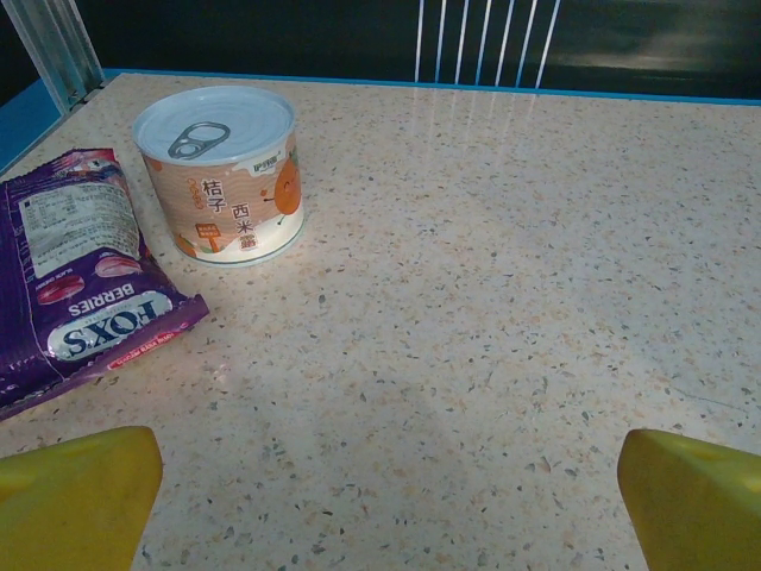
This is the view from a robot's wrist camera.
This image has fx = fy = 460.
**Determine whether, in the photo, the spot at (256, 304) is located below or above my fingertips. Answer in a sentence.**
The spot at (256, 304) appears above the fingertips in the photo.

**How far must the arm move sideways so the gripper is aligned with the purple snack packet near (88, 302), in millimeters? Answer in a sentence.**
Measured sideways from the fingers, the position of the purple snack packet near (88, 302) is 118 millimeters to the left.

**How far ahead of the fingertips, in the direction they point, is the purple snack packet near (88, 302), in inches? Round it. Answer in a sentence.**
Measured along the approach axis, the fingertips are short of the purple snack packet near (88, 302) by 3 inches.

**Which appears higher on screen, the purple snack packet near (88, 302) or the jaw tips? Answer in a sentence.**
In the shot, the purple snack packet near (88, 302) appears higher than the jaw tips.

